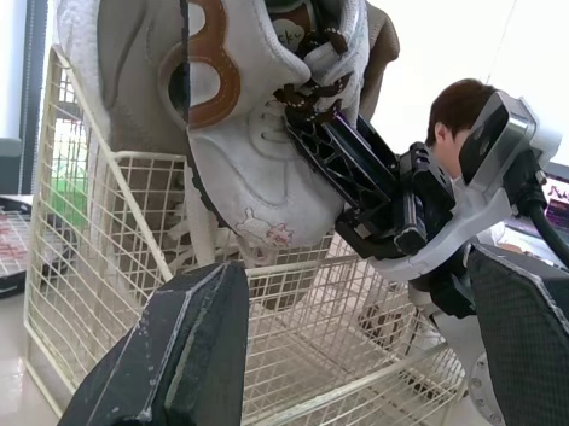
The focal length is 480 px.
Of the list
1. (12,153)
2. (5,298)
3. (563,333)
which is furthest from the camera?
(12,153)

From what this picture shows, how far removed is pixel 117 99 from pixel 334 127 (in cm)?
11.7

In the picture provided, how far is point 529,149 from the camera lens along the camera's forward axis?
19.7 centimetres

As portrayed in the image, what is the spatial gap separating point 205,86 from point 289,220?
0.229 ft

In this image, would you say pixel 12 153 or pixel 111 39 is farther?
pixel 12 153

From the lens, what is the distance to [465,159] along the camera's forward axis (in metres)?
0.223

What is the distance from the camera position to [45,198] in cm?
29.7

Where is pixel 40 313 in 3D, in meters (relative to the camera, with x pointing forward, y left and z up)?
(0.343, 0.172, -0.071)

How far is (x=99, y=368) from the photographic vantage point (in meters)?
0.063

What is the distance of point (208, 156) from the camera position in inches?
8.17

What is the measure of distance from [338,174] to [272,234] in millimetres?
41

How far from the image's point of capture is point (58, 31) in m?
0.254

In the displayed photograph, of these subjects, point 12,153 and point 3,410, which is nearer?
point 3,410

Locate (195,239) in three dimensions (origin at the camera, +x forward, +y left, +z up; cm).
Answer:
(24.7, 4.5, -1.4)

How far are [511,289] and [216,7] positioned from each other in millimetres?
141

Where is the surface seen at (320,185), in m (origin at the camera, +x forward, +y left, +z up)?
(0.229, -0.018, 0.013)

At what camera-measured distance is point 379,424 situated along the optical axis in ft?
1.230

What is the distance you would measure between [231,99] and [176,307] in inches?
5.32

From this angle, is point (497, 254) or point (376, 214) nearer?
point (497, 254)

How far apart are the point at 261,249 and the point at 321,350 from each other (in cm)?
24.9

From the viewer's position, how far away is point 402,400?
1.356 feet

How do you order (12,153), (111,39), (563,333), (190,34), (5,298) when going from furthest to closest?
(12,153), (5,298), (111,39), (190,34), (563,333)

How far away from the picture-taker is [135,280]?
25.9 centimetres
